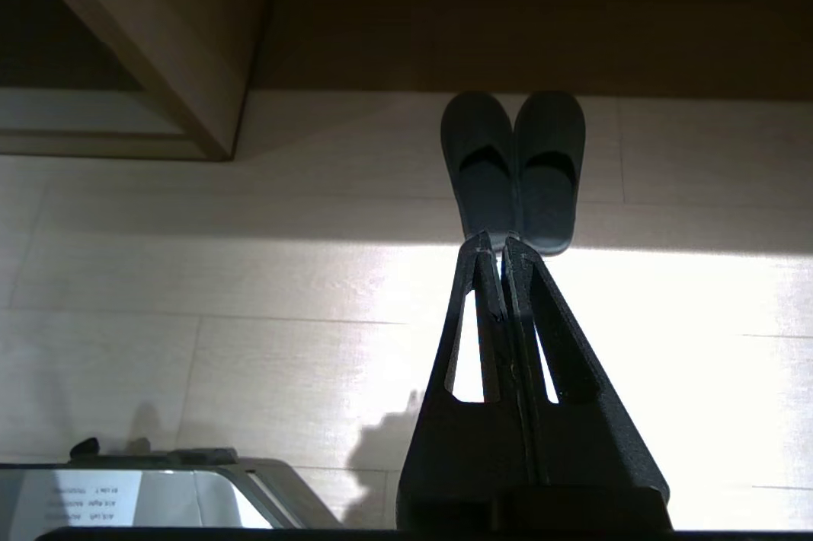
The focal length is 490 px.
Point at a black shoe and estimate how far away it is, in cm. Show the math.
Position in the image: (548, 135)
Opposite edges: (516, 173), (580, 173)
Apparent size = 580 − 516 = 64 px
Actual size ≈ 9.2 cm
Distance from the camera = focal length × actual size ÷ apparent size = 490 × 9.2 ÷ 64 = 70.4 cm
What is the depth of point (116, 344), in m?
0.690
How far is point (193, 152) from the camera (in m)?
0.748
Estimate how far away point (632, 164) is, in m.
0.757
